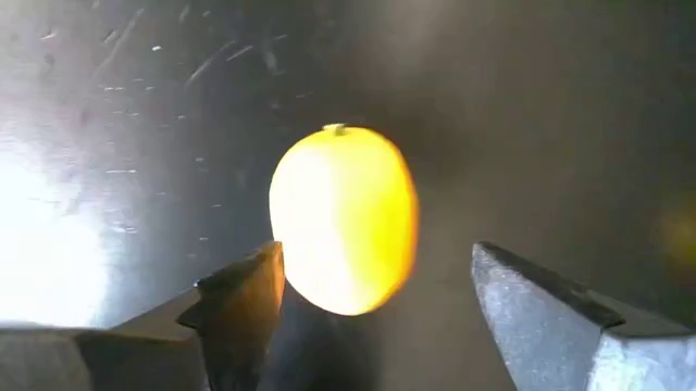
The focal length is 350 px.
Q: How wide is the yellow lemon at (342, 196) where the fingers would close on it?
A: Around 5.2 centimeters.
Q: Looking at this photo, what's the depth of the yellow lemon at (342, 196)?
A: Around 11.4 centimeters.
